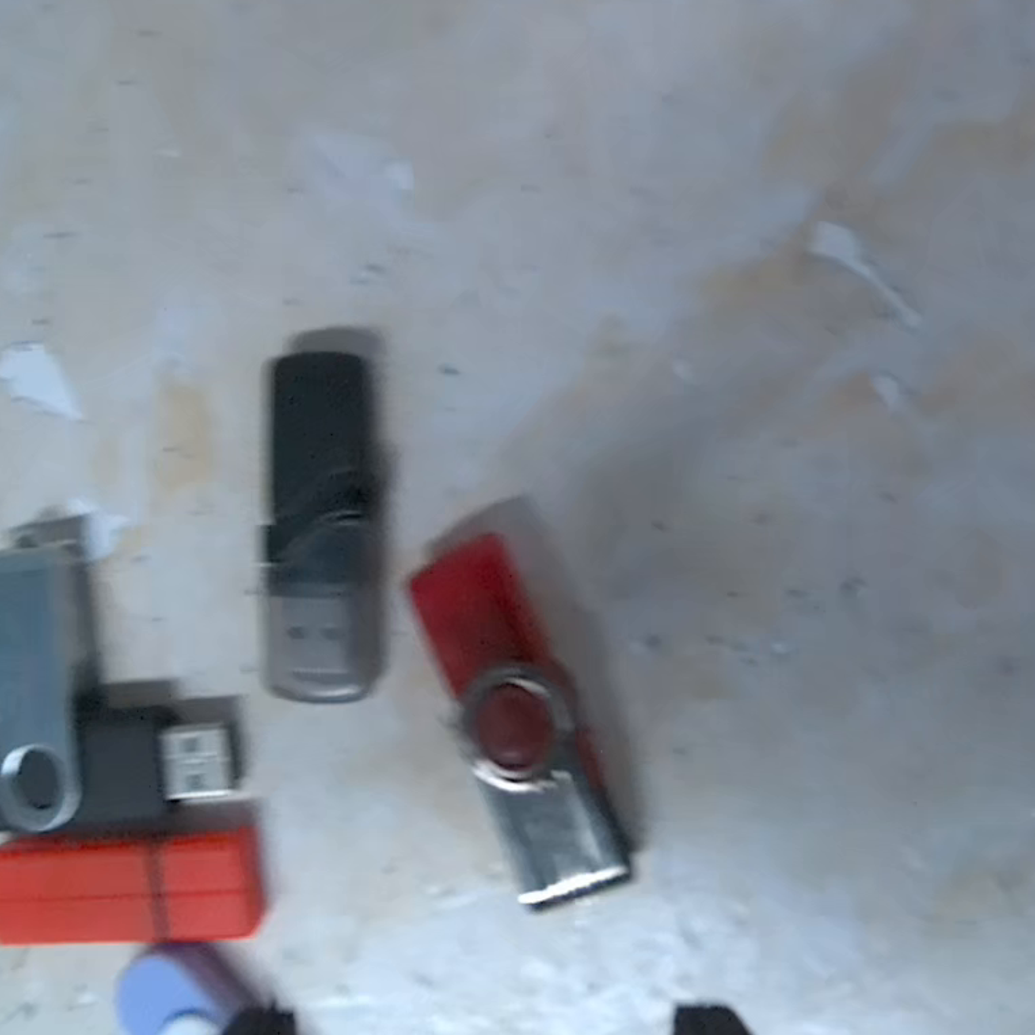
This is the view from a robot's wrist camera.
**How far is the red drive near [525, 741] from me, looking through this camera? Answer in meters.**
0.142m

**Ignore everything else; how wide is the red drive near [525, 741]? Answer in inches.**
0.8in

